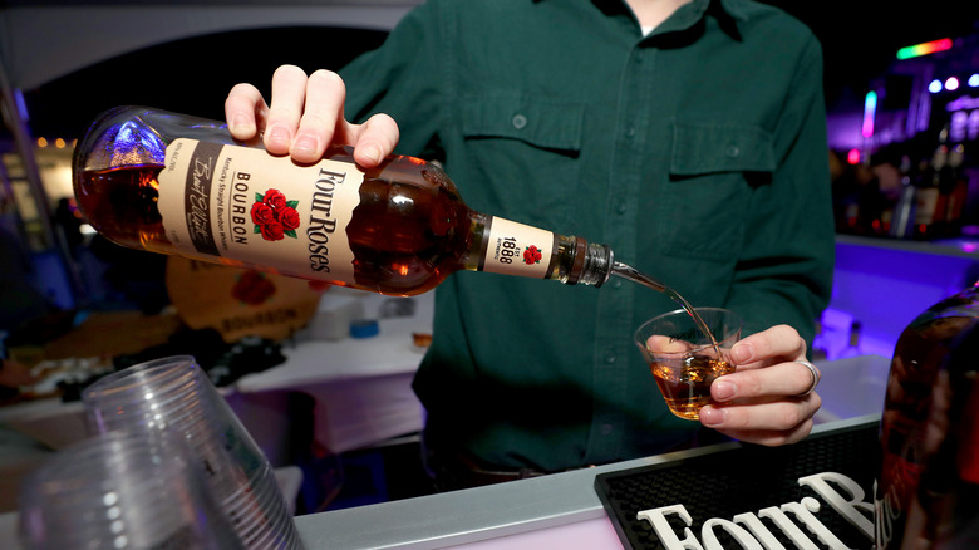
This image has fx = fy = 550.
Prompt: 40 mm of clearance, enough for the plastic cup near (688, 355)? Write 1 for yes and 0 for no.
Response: 0

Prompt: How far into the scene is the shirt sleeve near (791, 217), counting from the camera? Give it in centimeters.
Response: Around 48.0 cm

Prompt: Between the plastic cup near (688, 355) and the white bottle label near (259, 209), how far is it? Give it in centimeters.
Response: Around 24.4 cm

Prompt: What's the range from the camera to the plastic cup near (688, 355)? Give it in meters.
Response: Around 0.314 m

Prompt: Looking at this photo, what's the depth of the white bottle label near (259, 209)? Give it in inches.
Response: Around 10.7 in

